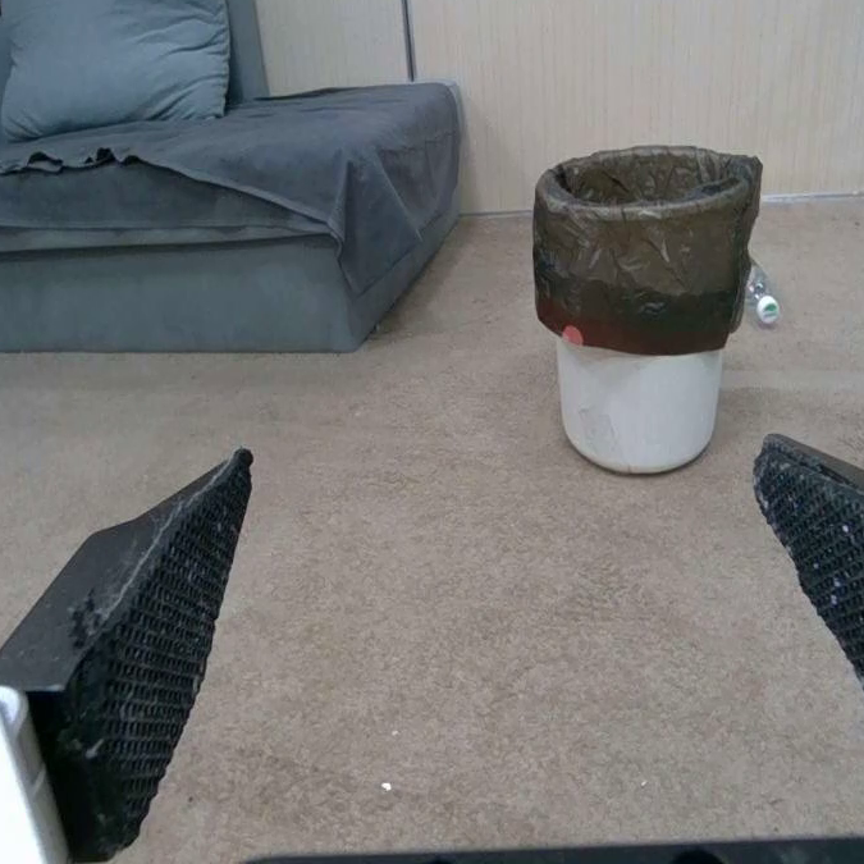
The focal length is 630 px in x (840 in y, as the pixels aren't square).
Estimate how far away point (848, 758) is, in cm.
45.4
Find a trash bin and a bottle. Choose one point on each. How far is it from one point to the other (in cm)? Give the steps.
Trash bin: pixel (641, 228), depth ≈ 63.0 cm
Bottle: pixel (760, 298), depth ≈ 102.2 cm
Gap in the image plane ≈ 31.4 cm
Depth gap = 102.2 - 63.0 = 39.2 cm
Distance = sqrt(gap in the image plane^2 + depth gap^2) = sqrt(31.4^2 + 39.2^2) = 50.2 cm
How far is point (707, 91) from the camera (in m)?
1.515
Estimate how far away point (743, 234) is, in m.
0.666
